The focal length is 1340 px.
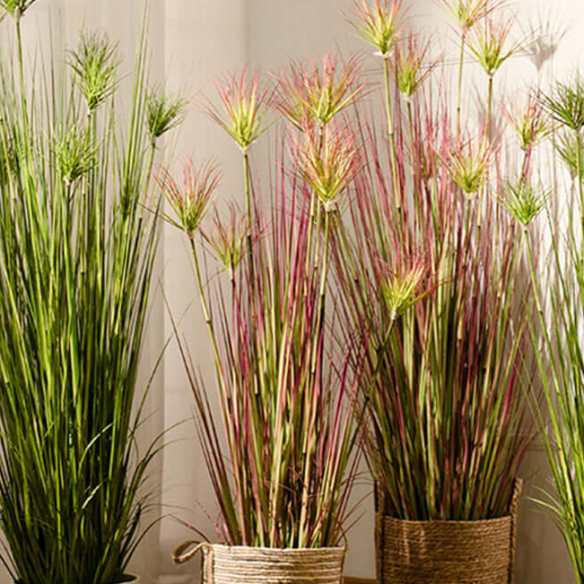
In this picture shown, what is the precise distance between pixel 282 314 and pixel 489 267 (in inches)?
29.2

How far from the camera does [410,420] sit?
3.25m

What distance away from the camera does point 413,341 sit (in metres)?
3.26

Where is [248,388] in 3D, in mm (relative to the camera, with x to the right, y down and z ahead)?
(-93, 206, 2844)

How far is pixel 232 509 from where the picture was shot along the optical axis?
2920mm

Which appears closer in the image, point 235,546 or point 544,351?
point 235,546

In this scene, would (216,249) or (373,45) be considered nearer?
(216,249)

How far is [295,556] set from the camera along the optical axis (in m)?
2.81

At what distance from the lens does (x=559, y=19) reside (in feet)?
11.4

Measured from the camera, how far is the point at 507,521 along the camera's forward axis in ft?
10.8

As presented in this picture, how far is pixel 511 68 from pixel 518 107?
0.12m

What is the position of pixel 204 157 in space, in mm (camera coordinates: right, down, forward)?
(-259, -400, 3982)

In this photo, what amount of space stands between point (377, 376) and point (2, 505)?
90 centimetres

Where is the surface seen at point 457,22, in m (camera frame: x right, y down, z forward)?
(0.45, -0.73, 3.62)

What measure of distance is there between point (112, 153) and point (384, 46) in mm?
763

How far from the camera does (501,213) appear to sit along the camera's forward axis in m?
3.43

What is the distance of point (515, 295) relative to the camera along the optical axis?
3485mm

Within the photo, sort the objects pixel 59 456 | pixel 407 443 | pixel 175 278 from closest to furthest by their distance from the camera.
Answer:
pixel 59 456, pixel 407 443, pixel 175 278

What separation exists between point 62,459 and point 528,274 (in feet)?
4.40

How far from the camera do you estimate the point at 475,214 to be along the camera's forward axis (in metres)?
3.34

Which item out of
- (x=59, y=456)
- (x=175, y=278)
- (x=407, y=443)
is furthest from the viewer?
(x=175, y=278)

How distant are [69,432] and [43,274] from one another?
13.1 inches
